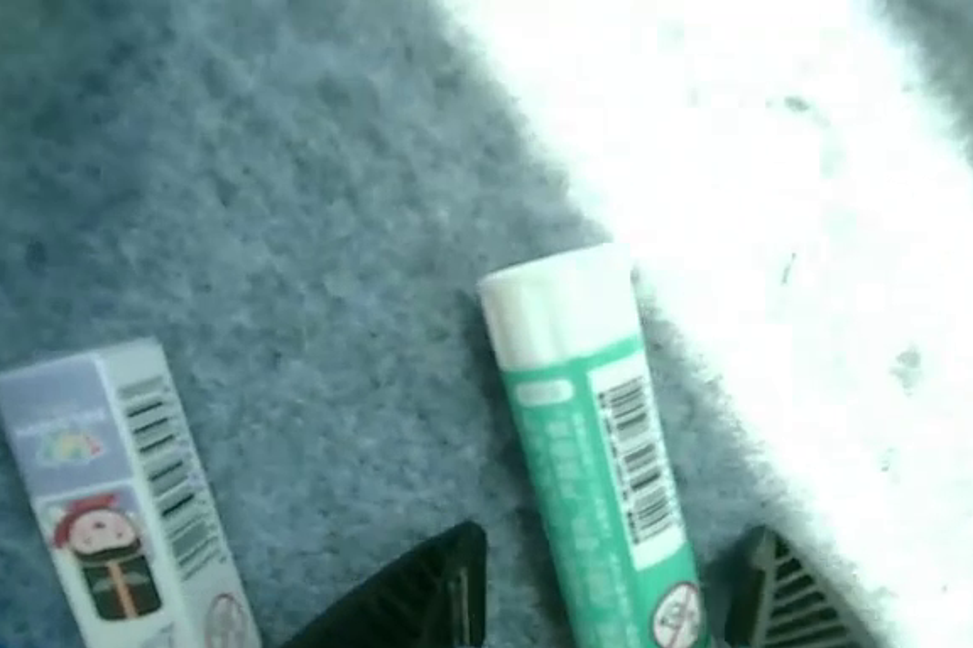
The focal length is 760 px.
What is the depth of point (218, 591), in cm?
11.1
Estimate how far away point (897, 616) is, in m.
0.12
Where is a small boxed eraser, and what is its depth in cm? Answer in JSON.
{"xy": [130, 542], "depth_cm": 10.1}
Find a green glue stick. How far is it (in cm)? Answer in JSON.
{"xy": [602, 505], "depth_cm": 10.0}
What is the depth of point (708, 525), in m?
0.12
